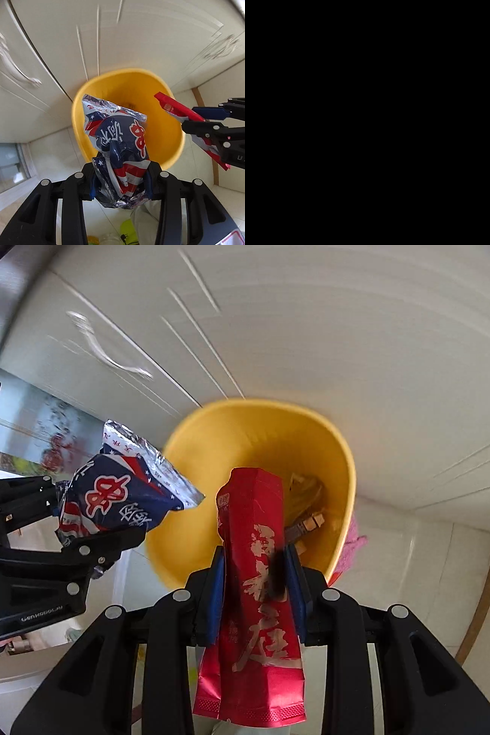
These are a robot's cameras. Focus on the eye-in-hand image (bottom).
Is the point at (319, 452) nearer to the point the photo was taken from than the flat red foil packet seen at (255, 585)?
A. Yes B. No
B.
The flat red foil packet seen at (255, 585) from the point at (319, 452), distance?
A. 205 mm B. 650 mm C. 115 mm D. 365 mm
A.
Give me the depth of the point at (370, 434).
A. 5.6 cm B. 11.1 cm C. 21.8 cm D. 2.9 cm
C.
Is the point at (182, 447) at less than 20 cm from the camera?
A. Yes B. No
B.
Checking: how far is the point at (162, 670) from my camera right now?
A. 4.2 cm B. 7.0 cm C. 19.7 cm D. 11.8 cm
A.
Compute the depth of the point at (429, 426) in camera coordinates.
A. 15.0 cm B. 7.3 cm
A.
